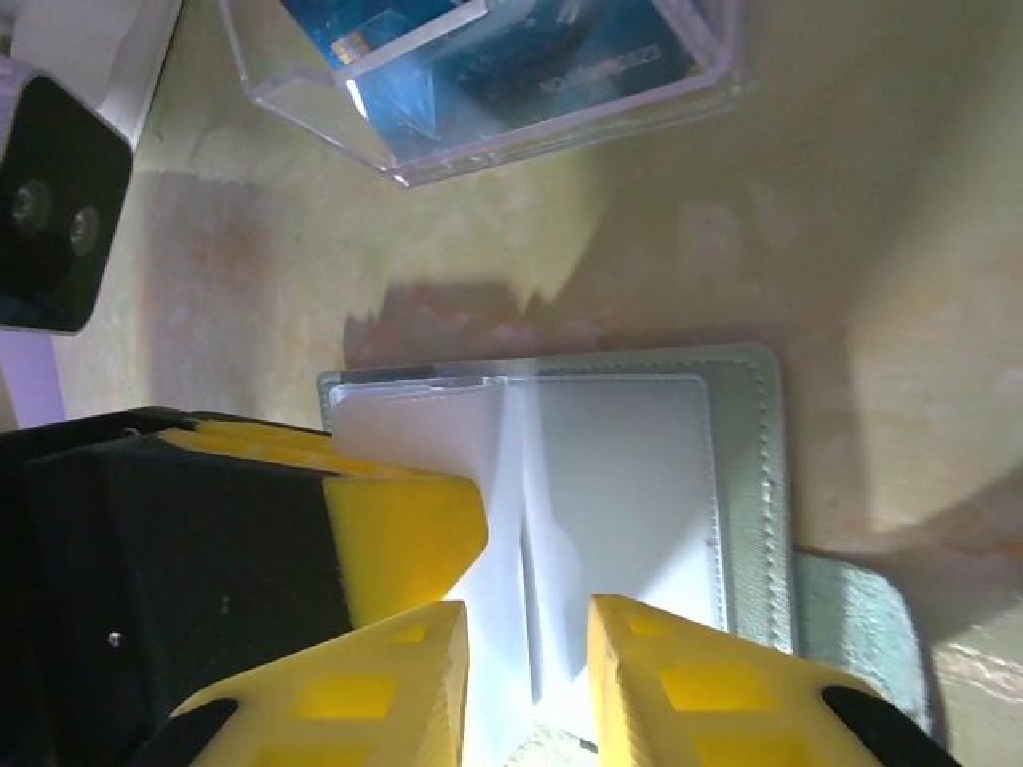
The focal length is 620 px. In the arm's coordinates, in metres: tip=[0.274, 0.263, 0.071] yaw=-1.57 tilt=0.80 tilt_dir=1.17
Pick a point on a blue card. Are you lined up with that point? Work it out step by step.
Blue card: at (544, 64)
Going straight down, the gripper lands at: (693, 530)
Offset right in the image ≈ -0.027 m
Offset up in the image ≈ 0.094 m
Image right, in the arm's axes = (cos(yaw), sin(yaw)) = (cos(-1.57), sin(-1.57)) = (0.001, -1.000)
Image up, in the arm's axes = (-sin(yaw), cos(yaw)) = (1.000, 0.001)
Move = offset right · image right + offset up · image up = -0.027 · (0.001, -1.000) + 0.094 · (1.000, 0.001) = (0.094, 0.027) m
Target = tip + move = (0.274, 0.263) + (0.094, 0.027) = (0.368, 0.290) m
Length of the move = √(0.094² + 0.027²) = 0.098 m
Lined up (within 0.02 m)? 0.098 ≥ 0.02, so no
